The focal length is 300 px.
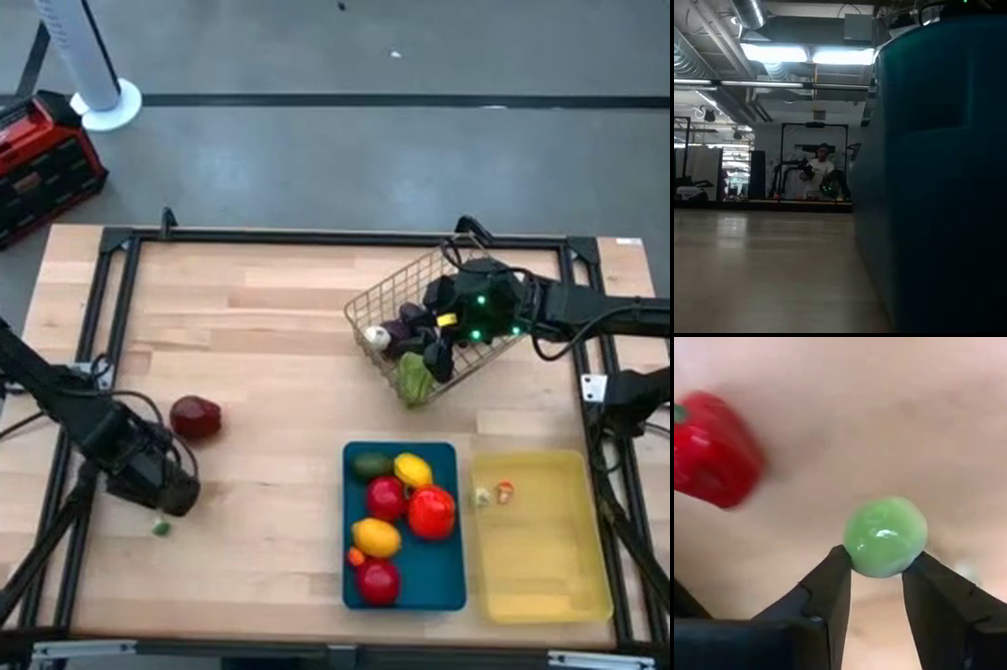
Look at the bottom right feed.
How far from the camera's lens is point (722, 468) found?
9.1 cm

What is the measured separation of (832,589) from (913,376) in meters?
0.072

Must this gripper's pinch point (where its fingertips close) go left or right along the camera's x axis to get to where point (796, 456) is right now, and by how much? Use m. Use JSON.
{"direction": "left", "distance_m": 0.027}

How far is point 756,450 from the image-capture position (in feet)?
0.352

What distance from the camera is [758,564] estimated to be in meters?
0.150

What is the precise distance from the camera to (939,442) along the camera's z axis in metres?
0.111

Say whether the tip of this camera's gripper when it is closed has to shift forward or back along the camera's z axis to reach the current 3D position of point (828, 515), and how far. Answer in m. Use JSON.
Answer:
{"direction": "forward", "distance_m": 0.023}

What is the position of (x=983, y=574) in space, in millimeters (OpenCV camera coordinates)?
(73, 36, 153)

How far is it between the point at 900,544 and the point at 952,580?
0.078 feet

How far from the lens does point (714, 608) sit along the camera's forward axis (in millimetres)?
172

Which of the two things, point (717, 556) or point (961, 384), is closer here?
point (961, 384)

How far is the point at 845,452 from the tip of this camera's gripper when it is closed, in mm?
41

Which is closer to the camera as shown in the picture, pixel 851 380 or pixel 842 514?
pixel 851 380

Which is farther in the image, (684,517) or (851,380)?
(684,517)

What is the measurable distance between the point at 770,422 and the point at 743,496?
0.028 m

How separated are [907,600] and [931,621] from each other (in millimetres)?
18

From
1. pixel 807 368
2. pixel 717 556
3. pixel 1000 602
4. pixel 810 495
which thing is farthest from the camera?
pixel 717 556

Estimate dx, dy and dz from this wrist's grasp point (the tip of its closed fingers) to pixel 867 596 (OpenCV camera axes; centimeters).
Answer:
(0.5, 3.1, 5.6)

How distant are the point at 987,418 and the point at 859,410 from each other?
4.5cm

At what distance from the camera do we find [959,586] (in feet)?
0.245

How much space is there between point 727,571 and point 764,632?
0.431ft

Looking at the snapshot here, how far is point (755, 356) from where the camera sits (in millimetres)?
94

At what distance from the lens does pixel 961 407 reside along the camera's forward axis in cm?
10.3

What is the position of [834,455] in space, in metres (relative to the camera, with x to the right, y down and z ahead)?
(-0.002, -0.018, 0.114)

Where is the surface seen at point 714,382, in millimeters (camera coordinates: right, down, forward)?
(-42, -40, 99)

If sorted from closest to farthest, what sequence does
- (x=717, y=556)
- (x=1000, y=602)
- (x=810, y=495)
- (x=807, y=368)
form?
(x=1000, y=602) < (x=807, y=368) < (x=810, y=495) < (x=717, y=556)

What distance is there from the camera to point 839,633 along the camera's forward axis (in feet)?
0.250
